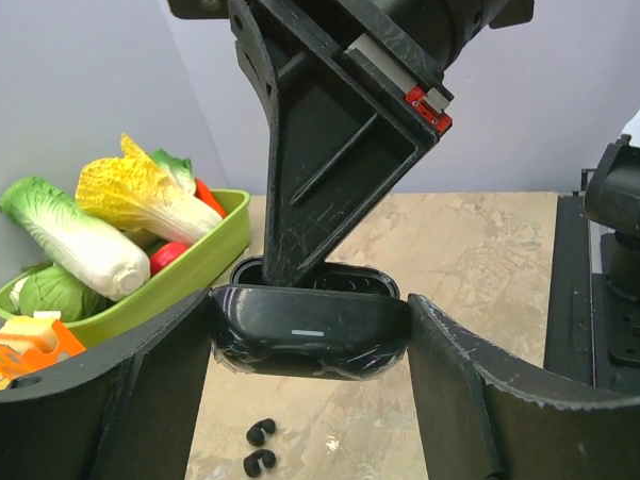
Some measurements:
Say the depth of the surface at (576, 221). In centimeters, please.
54 cm
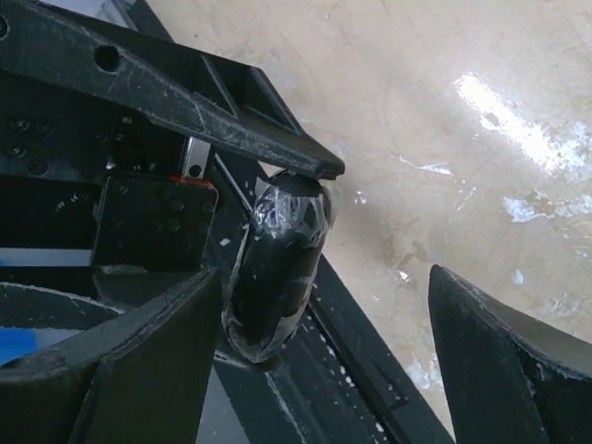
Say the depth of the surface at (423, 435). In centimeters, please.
32 cm
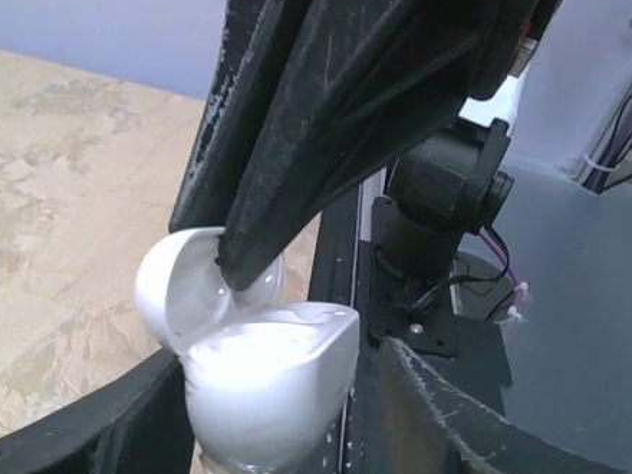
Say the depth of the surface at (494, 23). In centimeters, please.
13 cm
